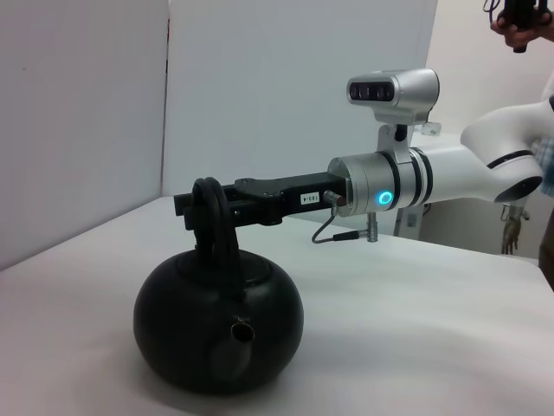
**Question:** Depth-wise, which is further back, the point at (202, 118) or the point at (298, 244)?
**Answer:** The point at (202, 118).

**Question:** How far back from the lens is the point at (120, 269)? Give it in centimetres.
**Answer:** 59.8 cm.

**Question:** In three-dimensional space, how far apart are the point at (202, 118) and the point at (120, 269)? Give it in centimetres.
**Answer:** 33.2 cm.

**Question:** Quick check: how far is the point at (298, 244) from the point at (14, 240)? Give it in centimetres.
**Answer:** 35.2 cm.

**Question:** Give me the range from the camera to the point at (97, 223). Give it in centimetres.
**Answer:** 72.6 cm.

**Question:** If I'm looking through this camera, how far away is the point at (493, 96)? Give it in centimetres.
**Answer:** 240.4 cm.

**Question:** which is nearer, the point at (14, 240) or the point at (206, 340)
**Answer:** The point at (206, 340).

